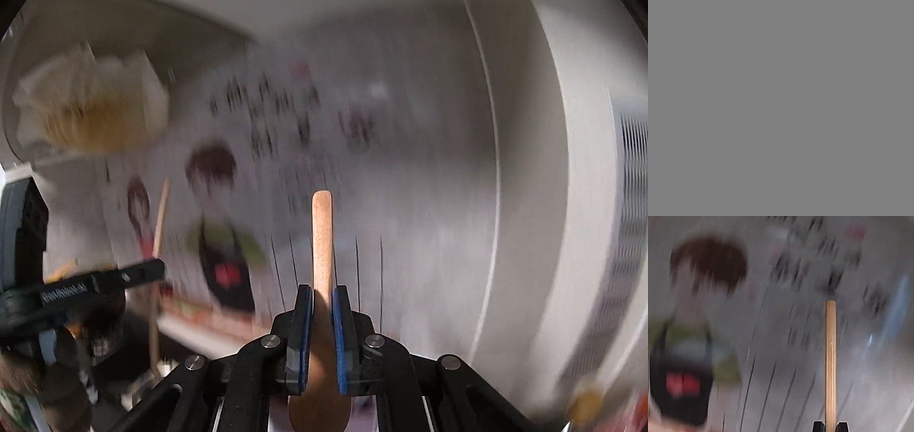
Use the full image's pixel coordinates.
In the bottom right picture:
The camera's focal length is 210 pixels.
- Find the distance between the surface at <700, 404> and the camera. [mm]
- 401 mm
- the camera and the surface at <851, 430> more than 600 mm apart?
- no
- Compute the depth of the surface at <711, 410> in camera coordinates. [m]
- 0.403 m
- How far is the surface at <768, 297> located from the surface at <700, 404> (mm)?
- 264 mm
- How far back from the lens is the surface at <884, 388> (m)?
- 0.392 m
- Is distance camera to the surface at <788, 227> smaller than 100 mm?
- no
